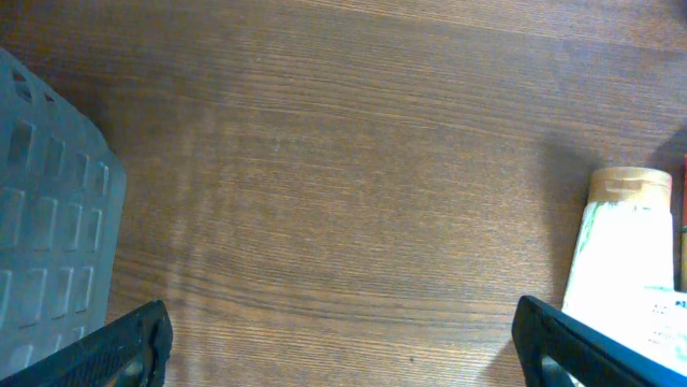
- the grey basket seen at x=62, y=178 sideways distance from gripper: Left 16 centimetres
- viewer distance to the grey basket seen at x=62, y=178: 20 centimetres
